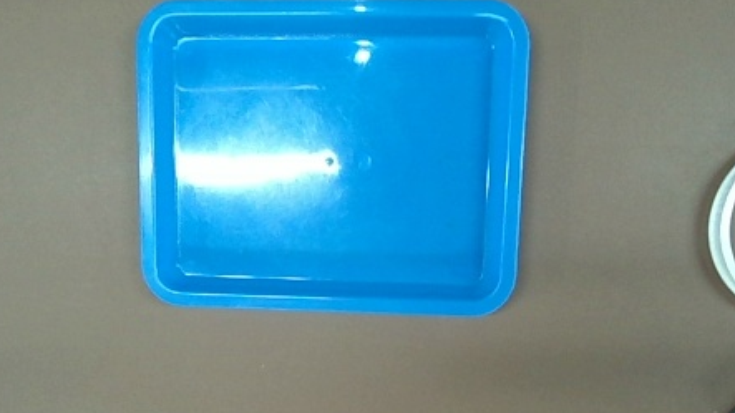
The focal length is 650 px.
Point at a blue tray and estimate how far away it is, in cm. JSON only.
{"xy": [332, 10], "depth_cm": 53.6}
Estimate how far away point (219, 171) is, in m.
0.588
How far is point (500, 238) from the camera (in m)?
0.557
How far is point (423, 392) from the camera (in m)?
0.605
